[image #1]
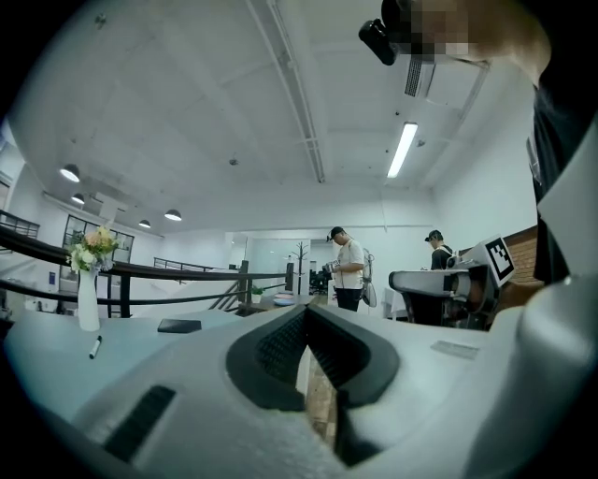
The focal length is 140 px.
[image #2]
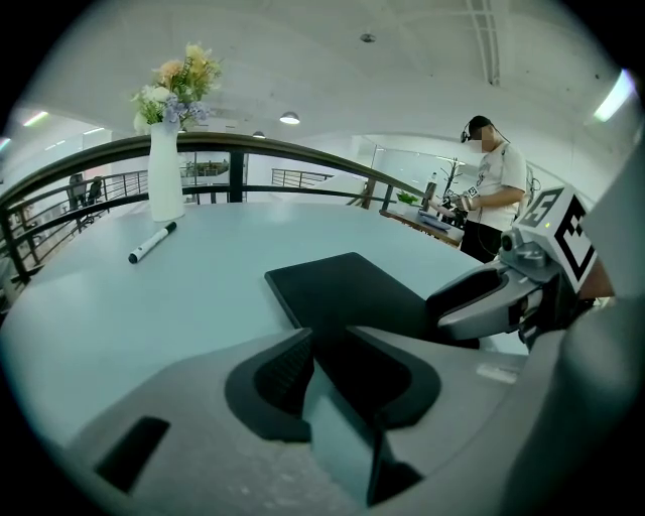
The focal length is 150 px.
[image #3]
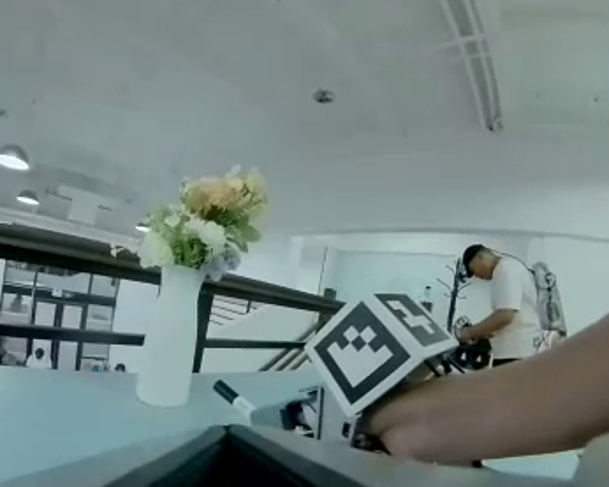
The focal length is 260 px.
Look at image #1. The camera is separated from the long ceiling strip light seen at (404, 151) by 1.75 m.
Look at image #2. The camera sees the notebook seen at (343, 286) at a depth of 0.15 m.
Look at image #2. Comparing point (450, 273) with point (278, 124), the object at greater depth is point (278, 124).
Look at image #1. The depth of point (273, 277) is 2.45 m.
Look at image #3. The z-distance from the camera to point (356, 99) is 3.50 m.
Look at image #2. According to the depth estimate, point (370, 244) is 0.35 m from the camera.
